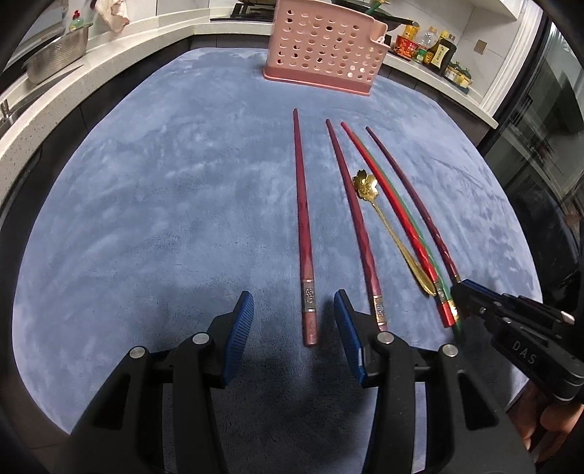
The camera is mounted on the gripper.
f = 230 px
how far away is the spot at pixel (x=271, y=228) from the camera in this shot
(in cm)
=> Maybe 15.2 centimetres.
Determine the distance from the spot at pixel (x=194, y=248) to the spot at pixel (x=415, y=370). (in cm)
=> Around 13.6 centimetres, point to point.
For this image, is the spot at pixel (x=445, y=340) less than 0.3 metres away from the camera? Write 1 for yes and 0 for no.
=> 1
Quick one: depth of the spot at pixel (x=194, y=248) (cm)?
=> That's 13.4 centimetres.
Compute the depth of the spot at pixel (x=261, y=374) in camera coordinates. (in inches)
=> The spot at pixel (x=261, y=374) sits about 4.1 inches away.
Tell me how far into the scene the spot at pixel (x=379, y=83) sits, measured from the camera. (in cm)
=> Depth: 39.3 centimetres.
